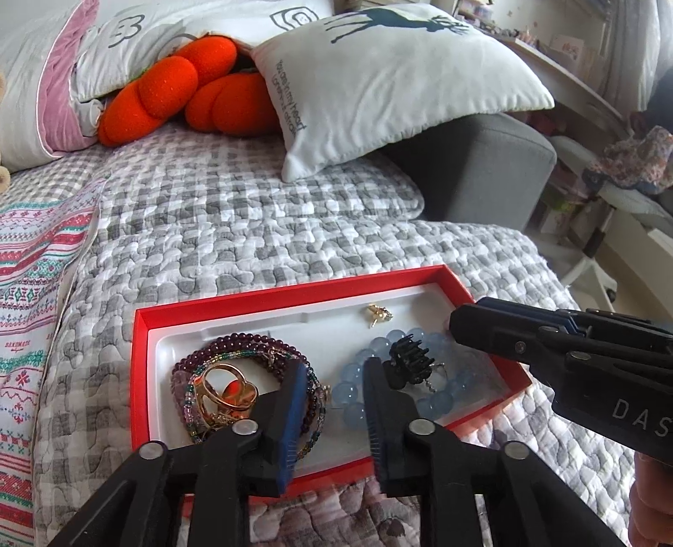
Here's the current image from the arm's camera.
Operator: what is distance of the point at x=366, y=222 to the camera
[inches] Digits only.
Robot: 13.1
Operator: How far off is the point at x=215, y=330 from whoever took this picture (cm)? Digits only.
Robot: 14.8
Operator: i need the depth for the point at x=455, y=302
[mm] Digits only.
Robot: 181
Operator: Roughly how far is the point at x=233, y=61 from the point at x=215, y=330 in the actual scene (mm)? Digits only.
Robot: 629
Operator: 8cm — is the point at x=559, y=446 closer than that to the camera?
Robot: no
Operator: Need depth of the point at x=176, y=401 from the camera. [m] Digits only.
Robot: 0.115
